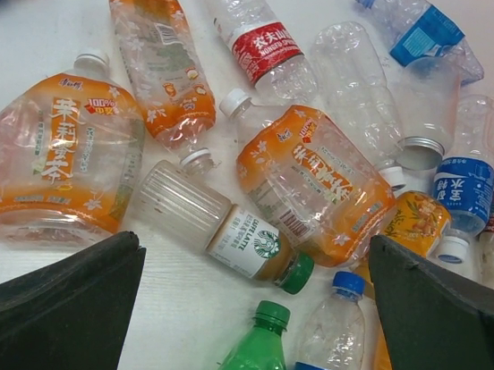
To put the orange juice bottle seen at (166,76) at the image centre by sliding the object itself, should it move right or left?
right
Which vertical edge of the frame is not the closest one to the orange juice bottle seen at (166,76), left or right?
right
